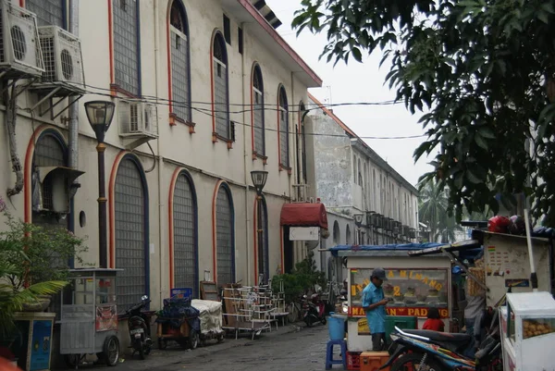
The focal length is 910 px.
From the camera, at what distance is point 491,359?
1118 centimetres

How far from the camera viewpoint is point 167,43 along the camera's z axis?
73.6 feet

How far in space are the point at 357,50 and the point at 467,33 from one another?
1228mm

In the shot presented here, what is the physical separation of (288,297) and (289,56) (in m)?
9.90

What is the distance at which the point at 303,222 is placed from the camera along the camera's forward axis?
32.3m

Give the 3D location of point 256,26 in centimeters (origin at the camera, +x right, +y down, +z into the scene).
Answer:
(-67, -516, 2964)

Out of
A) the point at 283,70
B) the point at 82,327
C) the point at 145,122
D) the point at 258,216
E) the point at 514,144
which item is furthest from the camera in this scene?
the point at 283,70

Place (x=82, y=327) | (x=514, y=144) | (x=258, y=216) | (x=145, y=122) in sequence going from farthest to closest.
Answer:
1. (x=258, y=216)
2. (x=145, y=122)
3. (x=82, y=327)
4. (x=514, y=144)

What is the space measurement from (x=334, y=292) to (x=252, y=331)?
34.8 feet

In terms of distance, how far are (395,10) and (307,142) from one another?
2814cm

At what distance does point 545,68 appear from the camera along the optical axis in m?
10.0

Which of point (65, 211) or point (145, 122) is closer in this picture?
point (65, 211)

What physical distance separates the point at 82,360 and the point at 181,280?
23.8ft

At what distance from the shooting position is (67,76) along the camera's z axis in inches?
618

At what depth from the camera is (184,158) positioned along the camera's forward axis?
23328 mm

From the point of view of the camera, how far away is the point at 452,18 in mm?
9609

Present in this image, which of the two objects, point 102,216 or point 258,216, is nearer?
point 102,216

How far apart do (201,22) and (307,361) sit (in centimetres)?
1154

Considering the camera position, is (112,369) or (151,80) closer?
(112,369)

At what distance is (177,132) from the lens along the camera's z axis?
22766 millimetres

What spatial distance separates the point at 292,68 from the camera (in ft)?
117

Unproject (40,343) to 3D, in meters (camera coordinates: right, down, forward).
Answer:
(-3.53, 2.36, 13.62)

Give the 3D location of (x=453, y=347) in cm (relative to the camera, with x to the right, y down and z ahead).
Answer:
(233, 214, 1212)
